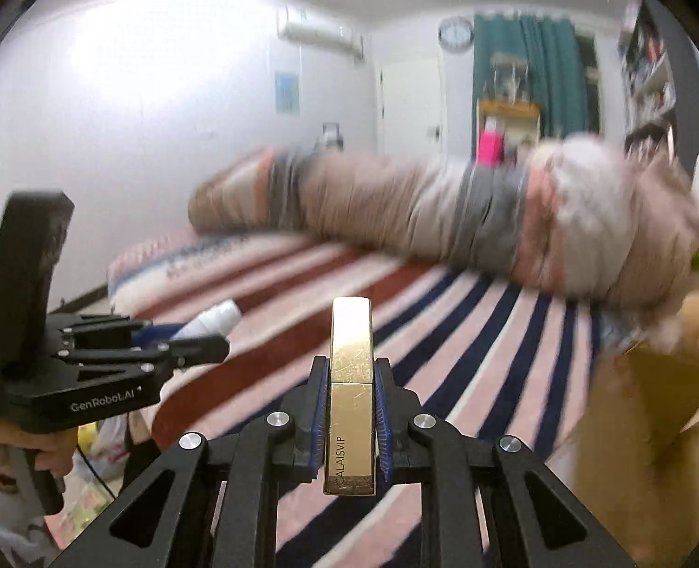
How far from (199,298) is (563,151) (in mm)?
841

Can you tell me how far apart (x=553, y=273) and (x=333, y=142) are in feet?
7.66

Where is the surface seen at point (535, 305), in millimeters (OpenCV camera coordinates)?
(373, 40, 483)

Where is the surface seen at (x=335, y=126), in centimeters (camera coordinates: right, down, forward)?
(-13.1, -154.3, 249.7)

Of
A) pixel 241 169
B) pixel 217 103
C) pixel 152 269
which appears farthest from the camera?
pixel 217 103

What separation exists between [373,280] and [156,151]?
6.748 ft

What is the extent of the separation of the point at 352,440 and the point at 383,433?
0.76 inches

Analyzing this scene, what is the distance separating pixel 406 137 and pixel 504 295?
122.85 inches

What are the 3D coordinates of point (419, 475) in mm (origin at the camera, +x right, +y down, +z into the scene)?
(19, 52, 63)

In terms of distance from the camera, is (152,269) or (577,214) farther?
(152,269)

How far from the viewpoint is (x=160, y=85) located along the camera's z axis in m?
1.40

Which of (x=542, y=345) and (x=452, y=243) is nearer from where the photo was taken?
(x=542, y=345)

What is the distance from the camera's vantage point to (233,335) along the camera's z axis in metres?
0.41

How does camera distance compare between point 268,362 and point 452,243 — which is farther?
point 452,243

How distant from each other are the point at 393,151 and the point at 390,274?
313.5 centimetres

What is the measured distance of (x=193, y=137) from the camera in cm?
178.3

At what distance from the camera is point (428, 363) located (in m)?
0.36

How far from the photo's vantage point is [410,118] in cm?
291.8

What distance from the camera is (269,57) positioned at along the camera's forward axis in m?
1.95

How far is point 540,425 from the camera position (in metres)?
0.24

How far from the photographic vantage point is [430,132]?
9.298 feet

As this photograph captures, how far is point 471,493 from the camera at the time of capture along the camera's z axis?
0.155 ft

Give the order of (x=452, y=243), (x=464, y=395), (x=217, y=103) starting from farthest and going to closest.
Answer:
(x=217, y=103) > (x=452, y=243) > (x=464, y=395)
